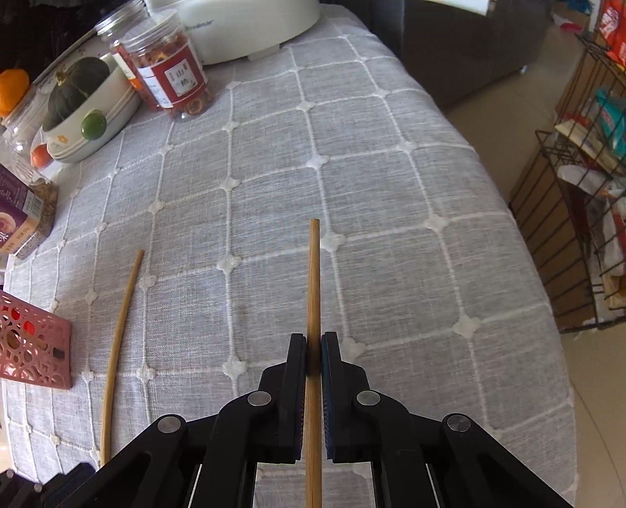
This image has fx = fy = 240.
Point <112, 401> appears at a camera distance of 6.4 in.
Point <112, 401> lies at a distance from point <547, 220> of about 22.6 in.
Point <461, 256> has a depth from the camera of 6.6 in.
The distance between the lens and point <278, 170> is 8.5 in.
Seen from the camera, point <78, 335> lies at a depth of 7.4 in.
